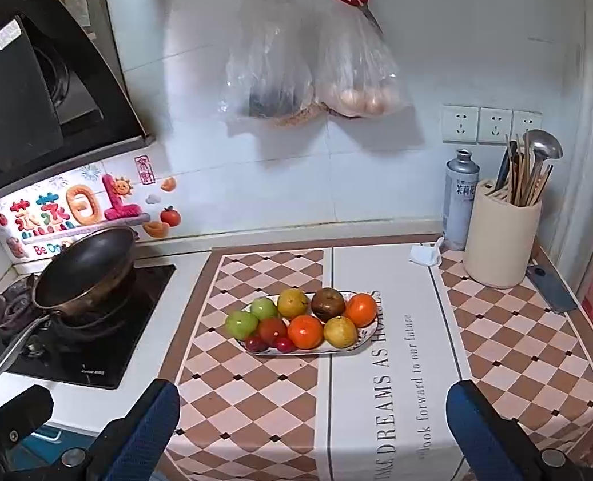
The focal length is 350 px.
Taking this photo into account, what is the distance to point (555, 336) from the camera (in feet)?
1.780

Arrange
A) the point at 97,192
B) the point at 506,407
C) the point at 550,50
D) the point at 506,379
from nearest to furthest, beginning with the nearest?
the point at 506,407 < the point at 506,379 < the point at 550,50 < the point at 97,192

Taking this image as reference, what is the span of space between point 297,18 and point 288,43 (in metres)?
0.063

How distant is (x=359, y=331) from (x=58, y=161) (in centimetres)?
84.2

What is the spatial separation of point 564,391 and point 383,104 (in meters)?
0.628

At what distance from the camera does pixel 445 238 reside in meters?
0.813

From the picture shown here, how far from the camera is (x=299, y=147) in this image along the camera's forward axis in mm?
806

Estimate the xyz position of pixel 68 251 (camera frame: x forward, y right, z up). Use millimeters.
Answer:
(830, -630, -9)

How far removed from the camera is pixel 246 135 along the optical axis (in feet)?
2.616

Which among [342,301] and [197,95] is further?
[197,95]

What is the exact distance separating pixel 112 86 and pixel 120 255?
16.50 inches

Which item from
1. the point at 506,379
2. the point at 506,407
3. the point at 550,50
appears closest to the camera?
the point at 506,407

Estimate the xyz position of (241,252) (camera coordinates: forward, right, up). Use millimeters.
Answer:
(939, -147, -30)

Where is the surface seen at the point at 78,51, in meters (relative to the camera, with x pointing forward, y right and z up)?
(0.516, -0.421, 0.382)

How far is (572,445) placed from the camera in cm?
45.1

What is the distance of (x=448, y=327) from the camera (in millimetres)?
621

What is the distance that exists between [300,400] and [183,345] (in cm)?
28.3

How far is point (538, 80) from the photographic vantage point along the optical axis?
2.051 ft

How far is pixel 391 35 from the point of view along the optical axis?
632 millimetres

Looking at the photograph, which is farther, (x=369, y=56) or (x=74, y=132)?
(x=74, y=132)

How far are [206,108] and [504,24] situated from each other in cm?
70.0

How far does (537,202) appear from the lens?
1.908ft

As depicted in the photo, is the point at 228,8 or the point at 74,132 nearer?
the point at 228,8
